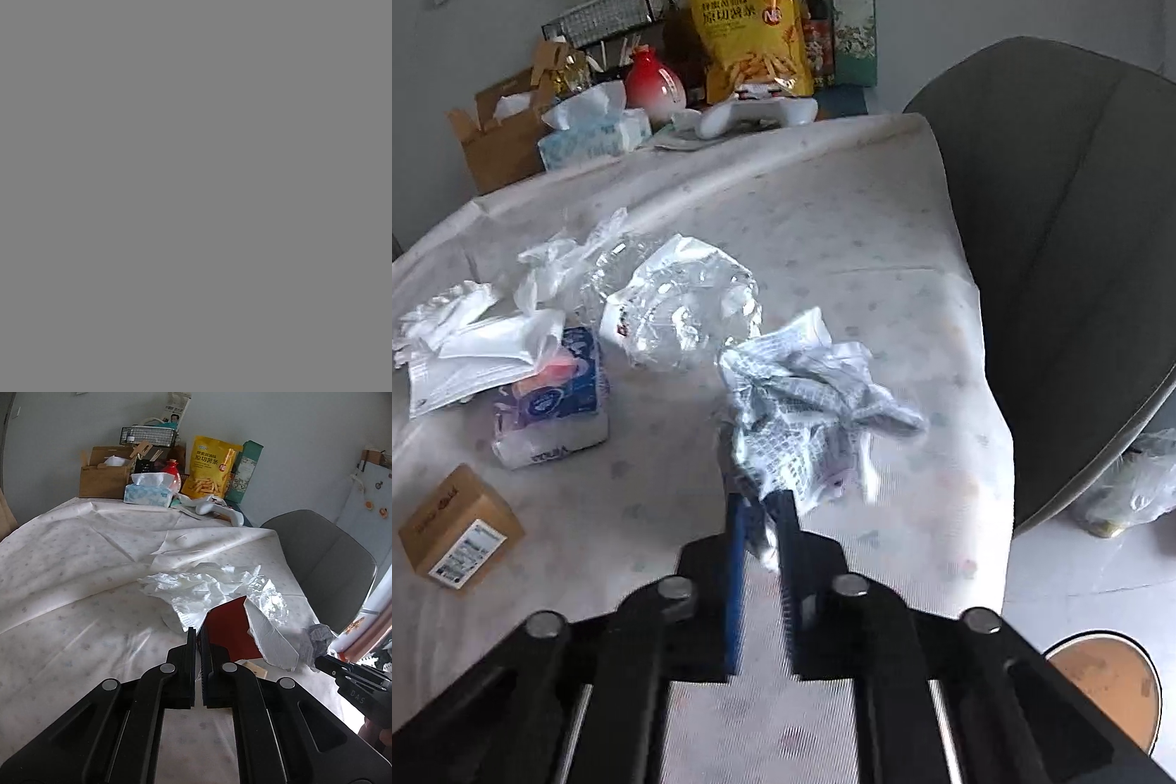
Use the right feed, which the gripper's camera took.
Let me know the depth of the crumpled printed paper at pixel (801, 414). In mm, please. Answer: 125 millimetres.
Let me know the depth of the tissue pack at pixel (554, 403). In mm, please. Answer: 172 millimetres.
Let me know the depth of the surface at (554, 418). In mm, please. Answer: 167 millimetres.
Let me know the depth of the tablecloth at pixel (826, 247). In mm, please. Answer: 261 millimetres.
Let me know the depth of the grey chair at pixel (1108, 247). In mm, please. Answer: 280 millimetres.
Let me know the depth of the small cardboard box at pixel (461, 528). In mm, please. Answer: 120 millimetres.
